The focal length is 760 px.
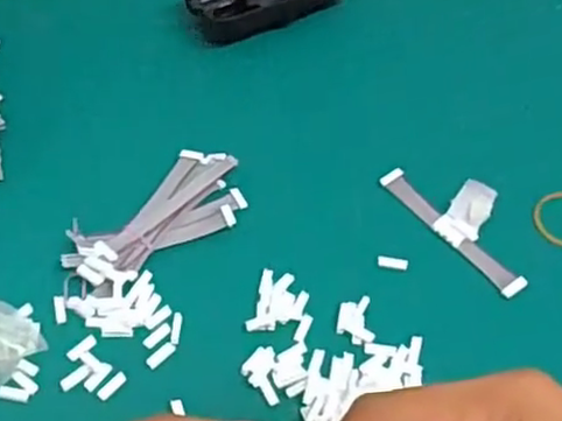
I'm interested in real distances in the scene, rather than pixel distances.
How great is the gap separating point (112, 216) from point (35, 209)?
0.041 meters

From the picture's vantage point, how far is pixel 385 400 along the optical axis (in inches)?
8.55

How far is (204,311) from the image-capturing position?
1.179 ft

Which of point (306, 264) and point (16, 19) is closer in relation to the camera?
point (306, 264)

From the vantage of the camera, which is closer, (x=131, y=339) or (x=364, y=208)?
(x=131, y=339)

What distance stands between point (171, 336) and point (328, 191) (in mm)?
115

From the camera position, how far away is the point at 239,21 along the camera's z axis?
48.8cm

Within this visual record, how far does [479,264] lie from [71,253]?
200mm

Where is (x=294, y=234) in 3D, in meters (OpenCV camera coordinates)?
(0.007, 0.012, 0.385)

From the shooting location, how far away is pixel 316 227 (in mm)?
388

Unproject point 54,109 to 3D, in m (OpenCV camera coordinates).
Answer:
(-0.138, -0.061, 0.449)

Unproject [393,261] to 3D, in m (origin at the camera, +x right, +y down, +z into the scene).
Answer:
(0.055, 0.025, 0.378)

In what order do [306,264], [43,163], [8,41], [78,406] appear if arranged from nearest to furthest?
[78,406] < [306,264] < [43,163] < [8,41]

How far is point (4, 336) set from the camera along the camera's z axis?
1.131 ft

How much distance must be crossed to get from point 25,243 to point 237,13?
0.206m

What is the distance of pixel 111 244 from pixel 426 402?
0.200 meters

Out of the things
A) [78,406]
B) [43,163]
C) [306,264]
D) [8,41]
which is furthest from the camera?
[8,41]

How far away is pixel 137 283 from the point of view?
365mm

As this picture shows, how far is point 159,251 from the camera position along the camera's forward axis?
1.229ft

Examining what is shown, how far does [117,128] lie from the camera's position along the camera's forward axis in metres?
0.445

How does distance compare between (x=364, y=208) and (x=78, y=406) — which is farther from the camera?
(x=364, y=208)

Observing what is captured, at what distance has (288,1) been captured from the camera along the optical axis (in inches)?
19.40

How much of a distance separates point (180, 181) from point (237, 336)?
9.5 cm
